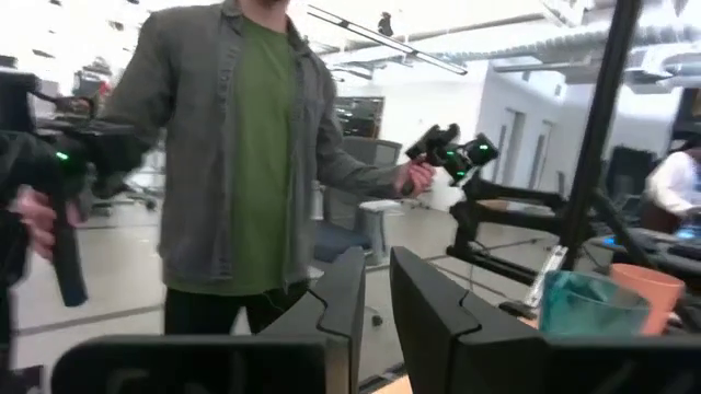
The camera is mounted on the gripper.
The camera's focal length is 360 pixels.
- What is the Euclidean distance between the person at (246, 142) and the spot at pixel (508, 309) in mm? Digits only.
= 555
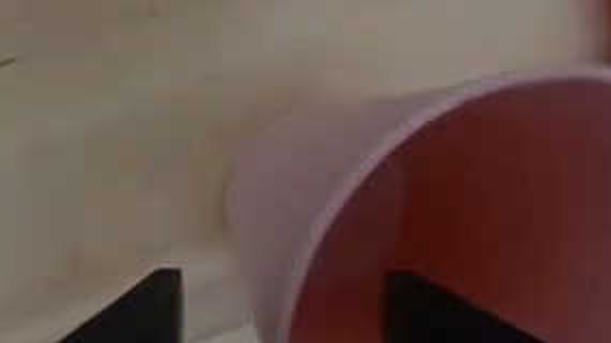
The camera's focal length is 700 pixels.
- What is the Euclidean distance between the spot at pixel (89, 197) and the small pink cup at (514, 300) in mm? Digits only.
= 111
